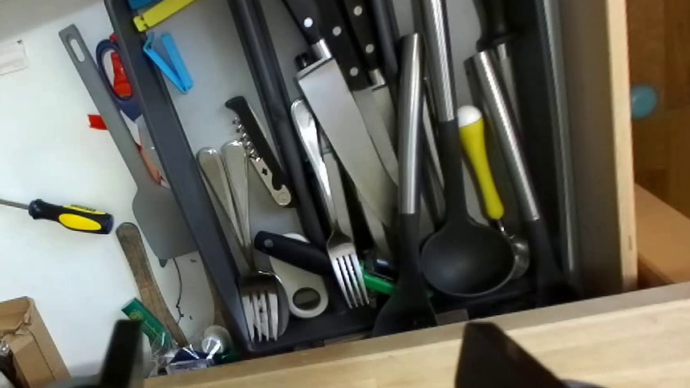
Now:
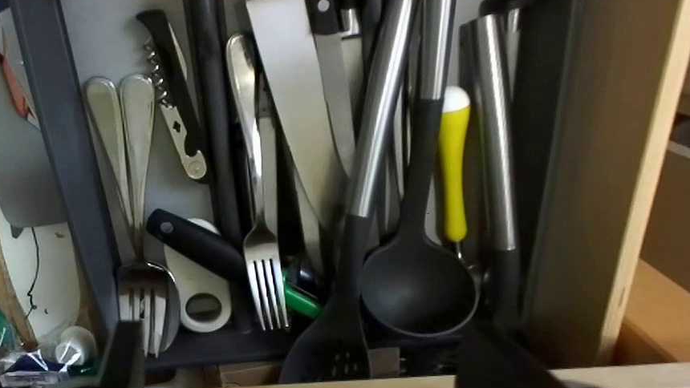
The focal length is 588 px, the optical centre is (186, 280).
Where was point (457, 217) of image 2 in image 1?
[493, 201]
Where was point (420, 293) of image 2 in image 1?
[472, 263]
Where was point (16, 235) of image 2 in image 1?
[163, 265]
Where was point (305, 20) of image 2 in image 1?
[343, 83]
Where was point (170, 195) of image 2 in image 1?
[268, 219]
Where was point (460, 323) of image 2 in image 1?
[502, 282]
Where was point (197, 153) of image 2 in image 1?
[282, 187]
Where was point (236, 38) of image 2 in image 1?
[296, 103]
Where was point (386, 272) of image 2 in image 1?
[443, 252]
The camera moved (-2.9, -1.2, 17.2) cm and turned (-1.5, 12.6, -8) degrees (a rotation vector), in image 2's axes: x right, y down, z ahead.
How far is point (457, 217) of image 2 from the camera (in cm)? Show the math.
In image 1: (493, 201)
Lens distortion: small
Corrected for the turn = (493, 201) rotated by (1.5, -12.6, 8) degrees = (352, 224)
Disparity in x = 352 − 457 = -105 px
Pixels from centre = 352 − 186 = 166 px
Depth = (focal length × move right − pixels from centre × move ahead) ÷ disparity = (588 × (-2.9) − 166 × 17.2) ÷ (-105) = (-1705.2 − 2855.2) ÷ (-105) = -4560.4 ÷ (-105) = 43.4 cm
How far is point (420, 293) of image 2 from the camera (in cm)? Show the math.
In image 1: (472, 263)
Lens distortion: small
Corrected for the turn = (472, 263) rotated by (1.5, -12.6, 8) degrees = (326, 278)
Disparity in x = 326 − 420 = -94 px
Pixels from centre = 326 − 186 = 140 px
Depth = (focal length × move right − pixels from centre × move ahead) ÷ disparity = (588 × (-2.9) − 140 × 17.2) ÷ (-94) = (-1705.2 − 2408) ÷ (-94) = -4113.2 ÷ (-94) = 43.8 cm
